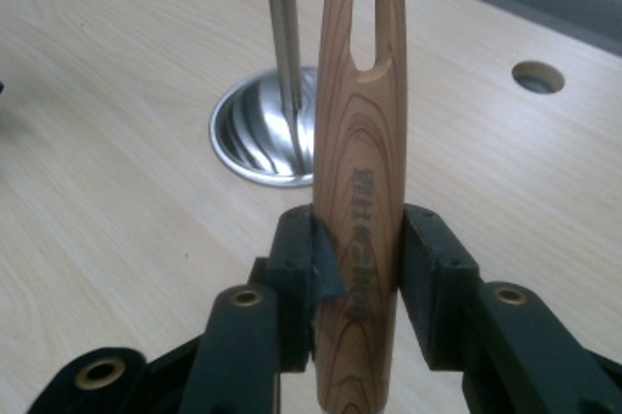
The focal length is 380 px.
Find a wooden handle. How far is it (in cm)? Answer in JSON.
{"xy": [361, 99], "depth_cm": 8.3}
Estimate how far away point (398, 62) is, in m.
0.08
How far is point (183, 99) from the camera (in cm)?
35.8
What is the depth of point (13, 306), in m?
0.26
